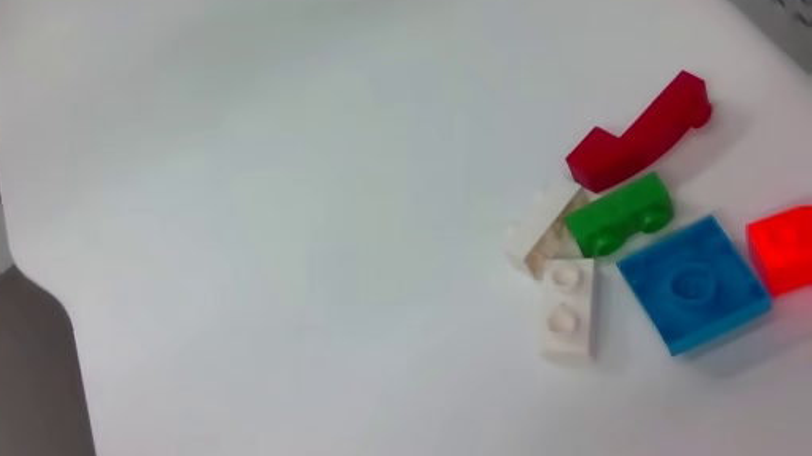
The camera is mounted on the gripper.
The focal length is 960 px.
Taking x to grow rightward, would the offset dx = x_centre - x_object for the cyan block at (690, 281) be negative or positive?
negative
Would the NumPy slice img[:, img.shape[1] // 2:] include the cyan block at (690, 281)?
yes
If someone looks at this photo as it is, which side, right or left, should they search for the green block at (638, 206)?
right
